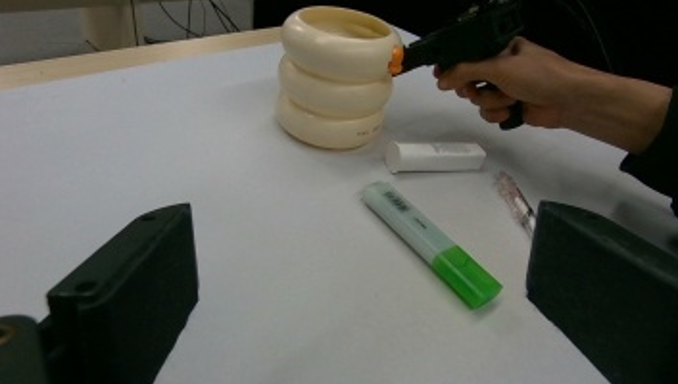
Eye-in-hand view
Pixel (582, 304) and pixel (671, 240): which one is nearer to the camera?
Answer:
Pixel (582, 304).
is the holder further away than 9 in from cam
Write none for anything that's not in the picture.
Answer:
Yes.
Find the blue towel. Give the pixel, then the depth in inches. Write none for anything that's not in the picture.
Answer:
none
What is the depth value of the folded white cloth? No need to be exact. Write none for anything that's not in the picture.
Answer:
none
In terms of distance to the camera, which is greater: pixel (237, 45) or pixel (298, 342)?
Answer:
Pixel (237, 45).
